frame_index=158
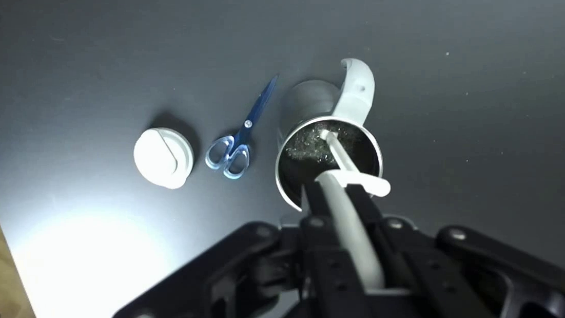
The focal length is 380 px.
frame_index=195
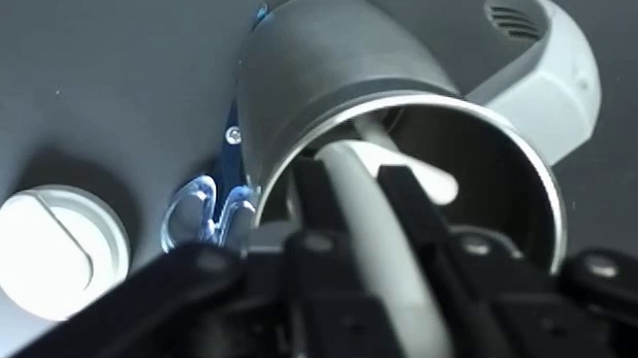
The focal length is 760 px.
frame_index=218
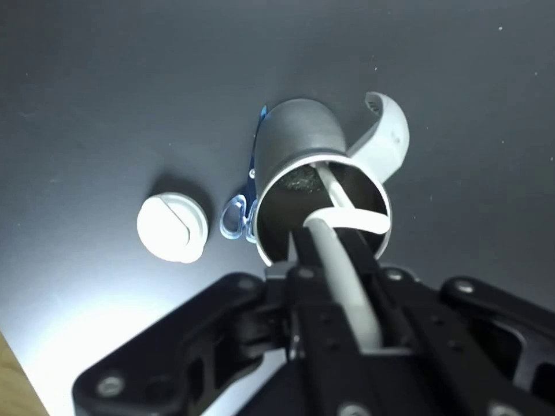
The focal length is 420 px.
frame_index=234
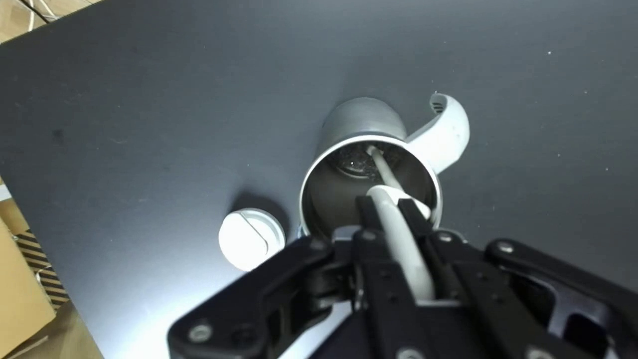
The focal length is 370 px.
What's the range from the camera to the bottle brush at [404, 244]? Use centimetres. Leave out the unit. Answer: 13.0
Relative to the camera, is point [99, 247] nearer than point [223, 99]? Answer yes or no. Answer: No.
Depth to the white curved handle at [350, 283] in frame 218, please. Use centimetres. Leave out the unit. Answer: 13.1
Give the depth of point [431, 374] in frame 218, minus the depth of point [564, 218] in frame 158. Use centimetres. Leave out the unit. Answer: -48.0
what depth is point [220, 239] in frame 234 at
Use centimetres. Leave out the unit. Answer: 48.0
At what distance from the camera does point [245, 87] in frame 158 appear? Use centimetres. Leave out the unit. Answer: 51.3
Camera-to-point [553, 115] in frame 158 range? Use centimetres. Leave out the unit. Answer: 51.2
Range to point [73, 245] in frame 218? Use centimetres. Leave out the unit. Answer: 53.8
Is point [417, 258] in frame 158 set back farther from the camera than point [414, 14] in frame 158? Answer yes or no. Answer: No.
